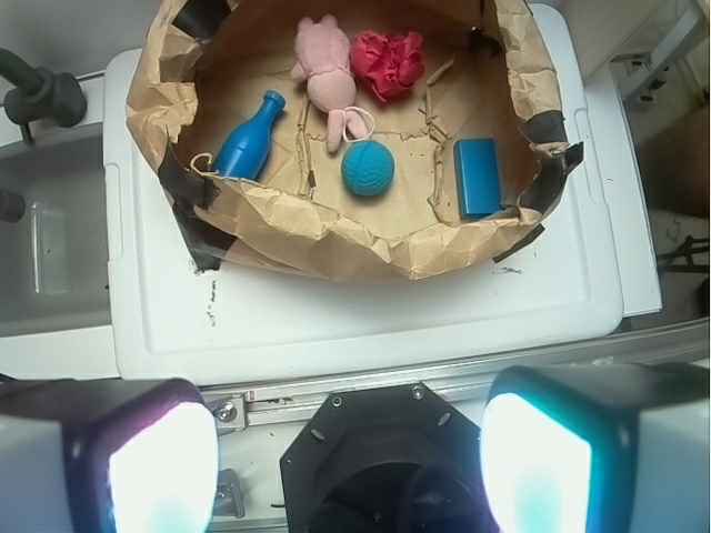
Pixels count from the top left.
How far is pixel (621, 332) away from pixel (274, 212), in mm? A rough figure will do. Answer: 305 mm.
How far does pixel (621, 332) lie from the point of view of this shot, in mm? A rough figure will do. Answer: 296 mm.
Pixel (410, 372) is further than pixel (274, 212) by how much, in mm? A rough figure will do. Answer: 104 mm.
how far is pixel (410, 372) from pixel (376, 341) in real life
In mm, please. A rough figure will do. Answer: 37 mm.
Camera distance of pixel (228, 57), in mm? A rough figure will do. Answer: 309 mm.
